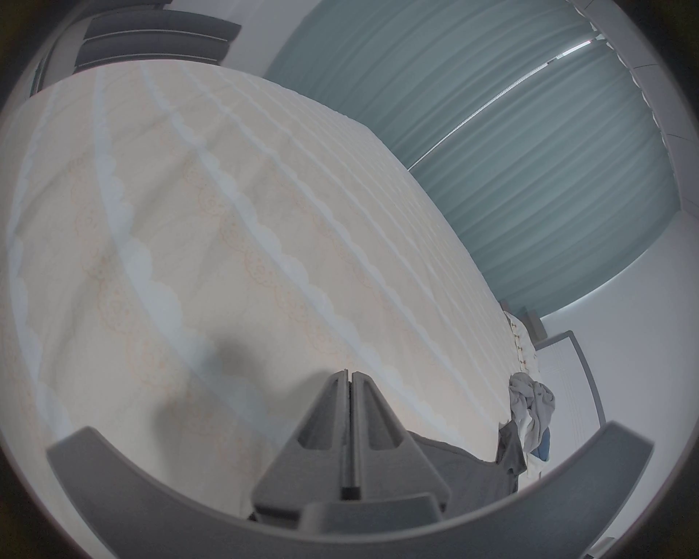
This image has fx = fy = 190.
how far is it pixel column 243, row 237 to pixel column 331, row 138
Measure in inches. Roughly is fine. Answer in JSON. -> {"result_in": 14}
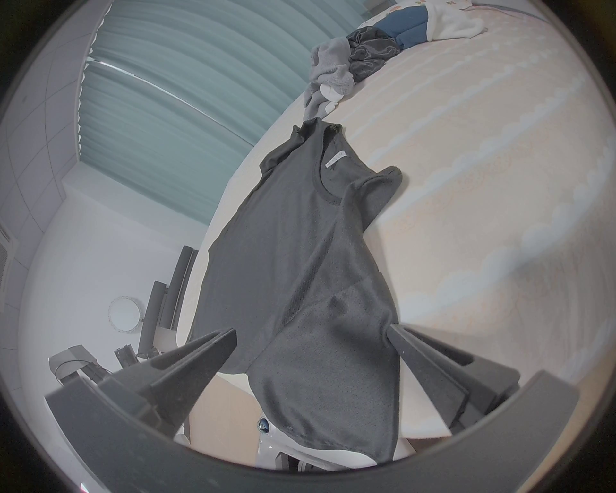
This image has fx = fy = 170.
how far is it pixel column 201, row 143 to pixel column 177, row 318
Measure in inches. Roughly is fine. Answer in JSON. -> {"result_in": 82}
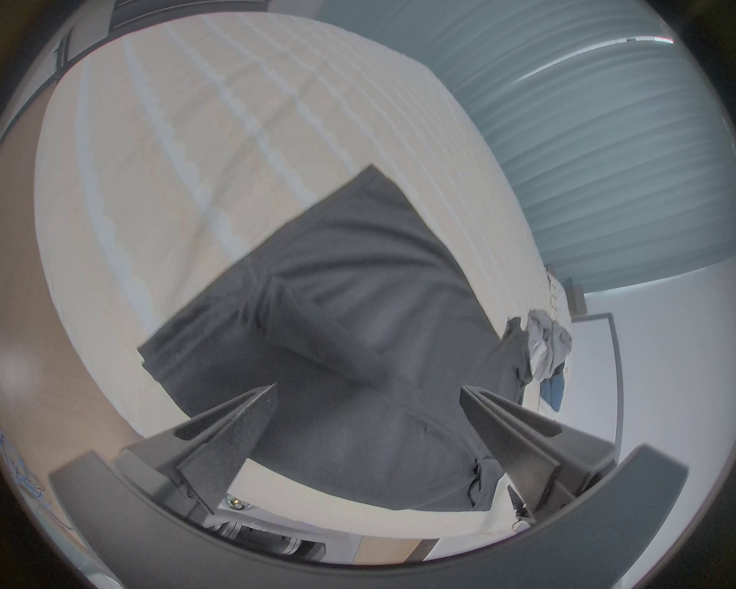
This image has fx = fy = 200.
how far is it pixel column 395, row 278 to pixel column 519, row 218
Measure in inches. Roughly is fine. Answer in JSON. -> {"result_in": 39}
